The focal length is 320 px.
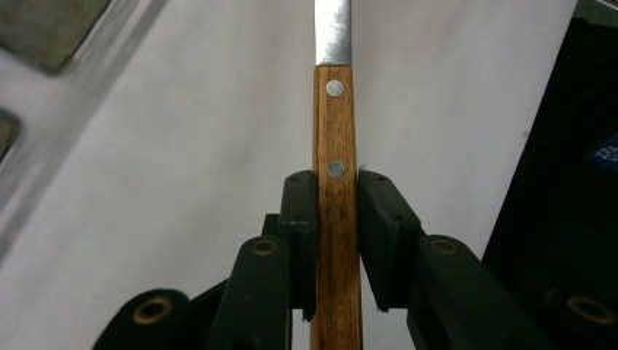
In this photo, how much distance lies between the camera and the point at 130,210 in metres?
0.157

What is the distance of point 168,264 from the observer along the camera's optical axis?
155mm

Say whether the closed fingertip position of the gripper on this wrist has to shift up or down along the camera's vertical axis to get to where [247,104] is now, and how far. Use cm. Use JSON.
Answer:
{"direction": "up", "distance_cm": 4.6}

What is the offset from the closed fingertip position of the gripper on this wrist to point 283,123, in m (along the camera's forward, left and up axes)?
(0.057, 0.023, 0.035)

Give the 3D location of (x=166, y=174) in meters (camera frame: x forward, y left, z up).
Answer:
(0.161, 0.073, 0.001)

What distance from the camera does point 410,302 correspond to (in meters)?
0.073

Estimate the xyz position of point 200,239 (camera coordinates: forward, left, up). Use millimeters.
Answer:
(158, 54, -32)

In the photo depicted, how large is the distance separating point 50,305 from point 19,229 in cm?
4.0

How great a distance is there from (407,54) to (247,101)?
0.314ft

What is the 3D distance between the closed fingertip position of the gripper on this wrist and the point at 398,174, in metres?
0.070

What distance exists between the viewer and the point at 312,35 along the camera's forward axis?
7.06 inches

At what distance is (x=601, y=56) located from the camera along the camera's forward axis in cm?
25.1

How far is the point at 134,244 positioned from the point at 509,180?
20.1cm

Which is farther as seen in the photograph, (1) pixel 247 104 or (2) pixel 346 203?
(1) pixel 247 104

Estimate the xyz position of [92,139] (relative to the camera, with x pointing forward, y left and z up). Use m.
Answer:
(0.161, 0.111, 0.019)

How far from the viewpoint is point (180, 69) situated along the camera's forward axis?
17.0cm

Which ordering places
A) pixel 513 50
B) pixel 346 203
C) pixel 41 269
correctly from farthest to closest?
pixel 513 50
pixel 41 269
pixel 346 203

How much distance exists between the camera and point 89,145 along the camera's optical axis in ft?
0.527

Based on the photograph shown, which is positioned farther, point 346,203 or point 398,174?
point 398,174

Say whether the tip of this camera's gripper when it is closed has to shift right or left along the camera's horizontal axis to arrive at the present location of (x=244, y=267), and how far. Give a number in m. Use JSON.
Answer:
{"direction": "left", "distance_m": 0.022}

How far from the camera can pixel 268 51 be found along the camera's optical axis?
0.577 ft

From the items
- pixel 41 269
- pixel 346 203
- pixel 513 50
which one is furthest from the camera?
pixel 513 50

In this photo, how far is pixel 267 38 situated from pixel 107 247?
137 mm

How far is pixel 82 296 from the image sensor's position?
0.490ft

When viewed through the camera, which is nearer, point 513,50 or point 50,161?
point 50,161

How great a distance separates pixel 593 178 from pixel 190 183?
0.277 m

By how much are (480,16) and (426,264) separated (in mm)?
188
